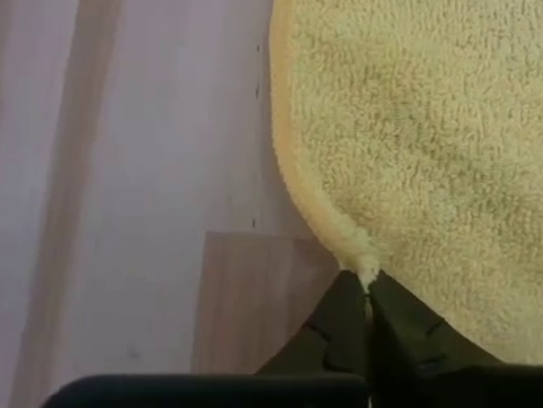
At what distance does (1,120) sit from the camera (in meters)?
0.124

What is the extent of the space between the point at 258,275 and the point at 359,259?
1.09 inches

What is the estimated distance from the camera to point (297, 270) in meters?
0.117

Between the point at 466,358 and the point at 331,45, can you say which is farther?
the point at 331,45

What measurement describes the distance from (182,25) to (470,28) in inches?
3.33

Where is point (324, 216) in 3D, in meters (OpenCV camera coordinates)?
(0.014, 0.003, 0.114)

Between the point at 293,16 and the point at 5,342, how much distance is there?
0.116 meters

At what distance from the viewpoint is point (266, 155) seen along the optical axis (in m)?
0.122

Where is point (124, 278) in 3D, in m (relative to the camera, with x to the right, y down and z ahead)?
(-0.039, 0.020, 0.117)

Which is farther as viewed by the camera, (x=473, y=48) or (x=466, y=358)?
(x=473, y=48)

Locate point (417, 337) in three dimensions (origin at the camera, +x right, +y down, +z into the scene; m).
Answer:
(0.024, 0.022, 0.067)

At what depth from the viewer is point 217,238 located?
0.388 feet

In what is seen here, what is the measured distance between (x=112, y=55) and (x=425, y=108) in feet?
0.296

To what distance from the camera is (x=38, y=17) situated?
12.9cm

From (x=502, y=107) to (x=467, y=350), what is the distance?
8.4 centimetres

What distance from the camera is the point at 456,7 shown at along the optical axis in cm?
12.2

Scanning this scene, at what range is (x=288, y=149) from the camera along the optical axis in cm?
11.9

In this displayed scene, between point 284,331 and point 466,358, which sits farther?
point 284,331

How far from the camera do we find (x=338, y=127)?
0.120 m

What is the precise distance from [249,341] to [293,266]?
0.023 metres

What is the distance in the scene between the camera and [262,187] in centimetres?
12.1
